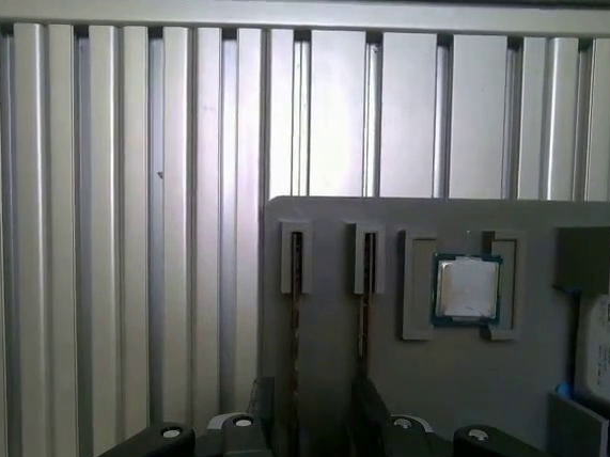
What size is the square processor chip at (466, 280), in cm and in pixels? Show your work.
Real size ≈ 3.6 cm
Edge pixels: (465, 324), (467, 255)
Size in pixels = √((467 − 465)² + (324 − 255)²) = 69 px
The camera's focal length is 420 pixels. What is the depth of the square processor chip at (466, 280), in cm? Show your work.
Distance from the camera = focal length × real size / size in pixels = 420 × 3.6 / 69 = 21.9 cm
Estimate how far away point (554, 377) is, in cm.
23.3
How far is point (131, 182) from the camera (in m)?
0.229
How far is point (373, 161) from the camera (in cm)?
23.2
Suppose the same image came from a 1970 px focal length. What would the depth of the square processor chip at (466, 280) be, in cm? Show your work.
Distance from the camera = focal length × real size / size in pixels = 1970 × 3.6 / 69 = 102.8 cm
